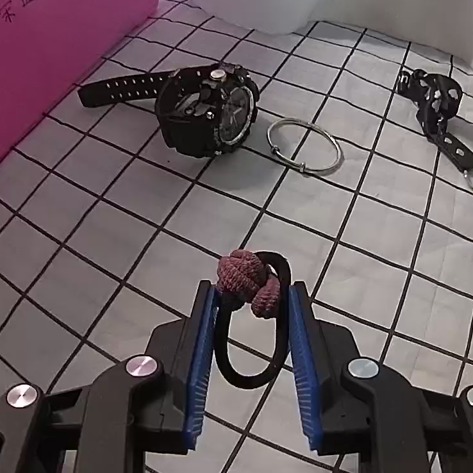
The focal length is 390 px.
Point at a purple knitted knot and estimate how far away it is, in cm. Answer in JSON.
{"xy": [246, 279], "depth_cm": 12.1}
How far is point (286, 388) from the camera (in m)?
0.17
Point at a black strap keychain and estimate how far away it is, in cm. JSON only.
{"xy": [435, 93], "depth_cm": 26.5}
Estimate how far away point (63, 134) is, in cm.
26.6
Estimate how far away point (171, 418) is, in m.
0.07
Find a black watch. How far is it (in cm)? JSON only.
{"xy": [207, 107], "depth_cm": 22.0}
